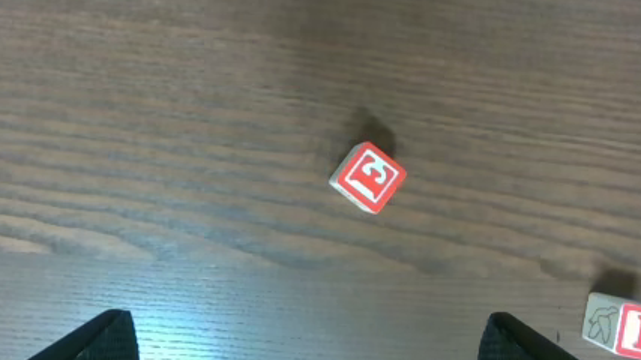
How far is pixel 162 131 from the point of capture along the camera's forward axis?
289 mm

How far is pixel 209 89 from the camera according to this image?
29.3 centimetres

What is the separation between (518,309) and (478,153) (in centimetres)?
10.2

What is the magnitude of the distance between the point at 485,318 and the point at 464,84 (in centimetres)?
14.8

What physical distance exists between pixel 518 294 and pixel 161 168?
23.6 centimetres

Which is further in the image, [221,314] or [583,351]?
[583,351]

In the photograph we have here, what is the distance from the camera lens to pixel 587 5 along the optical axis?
1.057ft

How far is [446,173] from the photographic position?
31.0cm

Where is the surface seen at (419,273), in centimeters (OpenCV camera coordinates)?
(6.1, 5.8, 30.7)

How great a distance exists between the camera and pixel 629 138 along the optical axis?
1.064 ft

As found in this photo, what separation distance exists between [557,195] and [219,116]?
0.723ft

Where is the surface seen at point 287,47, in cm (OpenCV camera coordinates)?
(-2.1, -8.2, 29.9)

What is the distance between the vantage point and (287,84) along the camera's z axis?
0.299m

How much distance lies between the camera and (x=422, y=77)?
30.9 centimetres

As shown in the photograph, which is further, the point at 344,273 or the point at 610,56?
the point at 610,56

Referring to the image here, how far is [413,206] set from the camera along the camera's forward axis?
1.008 feet

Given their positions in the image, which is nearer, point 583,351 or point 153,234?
point 153,234

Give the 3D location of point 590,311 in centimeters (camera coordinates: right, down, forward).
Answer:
(17.1, 8.3, 31.6)

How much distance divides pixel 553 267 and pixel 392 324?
0.110m

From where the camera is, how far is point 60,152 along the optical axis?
0.926 ft

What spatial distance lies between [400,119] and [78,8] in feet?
0.680
